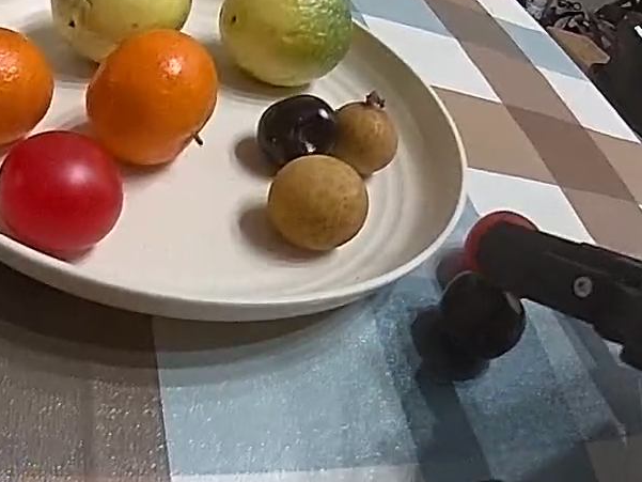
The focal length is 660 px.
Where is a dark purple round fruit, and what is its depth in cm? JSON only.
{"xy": [300, 125], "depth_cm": 20.4}
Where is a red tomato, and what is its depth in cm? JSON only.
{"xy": [57, 187], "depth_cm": 15.1}
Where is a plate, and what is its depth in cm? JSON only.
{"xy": [193, 246], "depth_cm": 18.6}
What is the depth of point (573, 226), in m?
0.262
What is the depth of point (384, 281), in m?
0.161
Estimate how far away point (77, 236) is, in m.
0.159
